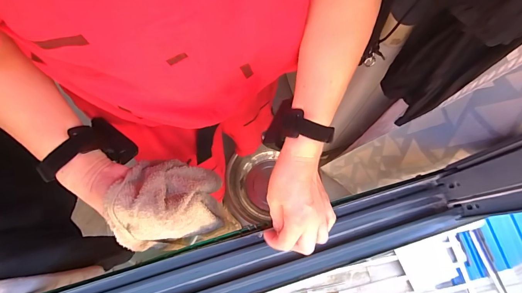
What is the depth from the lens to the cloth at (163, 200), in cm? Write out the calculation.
Opposite edges: (104, 210), (223, 210)
Actual size across the view ≈ 16.1 cm
Size in the image = 223 - 104 = 119 px
Focal length ≈ 300 px
Depth = focal length × actual size / size in the image = 300 × 16.1 / 119 = 40.6 cm
